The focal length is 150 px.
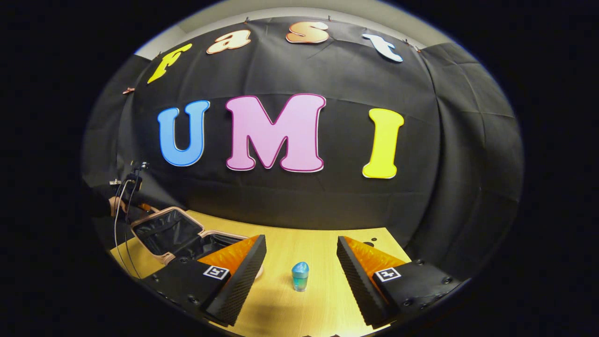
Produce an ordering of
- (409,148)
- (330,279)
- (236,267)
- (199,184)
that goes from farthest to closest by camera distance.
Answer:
(199,184) → (409,148) → (330,279) → (236,267)

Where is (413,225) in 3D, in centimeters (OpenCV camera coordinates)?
(63.2, 33.5, 60.1)

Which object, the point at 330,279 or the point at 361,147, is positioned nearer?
the point at 330,279

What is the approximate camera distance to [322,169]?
1.726 feet

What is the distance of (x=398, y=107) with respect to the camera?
467mm

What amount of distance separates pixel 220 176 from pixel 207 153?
0.121 metres

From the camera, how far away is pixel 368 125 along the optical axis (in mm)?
483

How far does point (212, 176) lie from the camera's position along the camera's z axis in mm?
552

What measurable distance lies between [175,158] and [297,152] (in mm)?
544

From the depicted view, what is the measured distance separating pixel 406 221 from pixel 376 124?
575 mm

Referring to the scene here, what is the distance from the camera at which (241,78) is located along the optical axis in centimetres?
44.0

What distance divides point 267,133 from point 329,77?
13.36 inches

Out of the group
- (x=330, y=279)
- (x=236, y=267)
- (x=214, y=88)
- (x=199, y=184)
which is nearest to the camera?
(x=236, y=267)

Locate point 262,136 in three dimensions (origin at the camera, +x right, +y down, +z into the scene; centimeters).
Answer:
(-13.2, -14.1, 49.6)

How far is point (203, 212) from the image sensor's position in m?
0.650

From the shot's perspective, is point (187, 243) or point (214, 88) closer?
point (187, 243)

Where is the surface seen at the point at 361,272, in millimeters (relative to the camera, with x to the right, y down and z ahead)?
(40, 74, 71)

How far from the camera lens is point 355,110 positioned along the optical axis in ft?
1.550

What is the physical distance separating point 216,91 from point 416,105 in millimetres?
872

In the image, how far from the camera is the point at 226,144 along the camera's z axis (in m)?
0.509

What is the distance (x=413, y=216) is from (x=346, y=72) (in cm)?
83.7

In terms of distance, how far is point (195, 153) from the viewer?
0.506m

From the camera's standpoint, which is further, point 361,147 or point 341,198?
point 341,198
